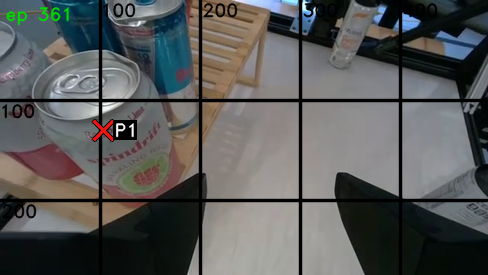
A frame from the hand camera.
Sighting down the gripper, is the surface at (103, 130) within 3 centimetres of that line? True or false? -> False.
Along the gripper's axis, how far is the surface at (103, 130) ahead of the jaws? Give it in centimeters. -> 2.4 centimetres.
